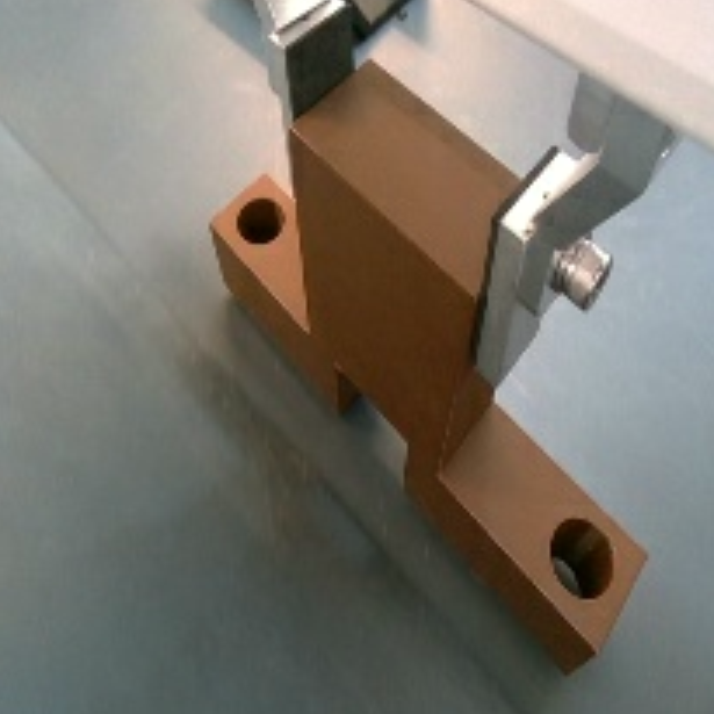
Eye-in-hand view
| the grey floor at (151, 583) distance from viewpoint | 0.170 meters |
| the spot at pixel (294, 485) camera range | 0.193 meters |
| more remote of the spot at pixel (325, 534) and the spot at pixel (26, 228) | the spot at pixel (26, 228) |
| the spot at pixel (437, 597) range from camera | 0.196 meters |
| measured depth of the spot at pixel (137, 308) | 0.223 meters |
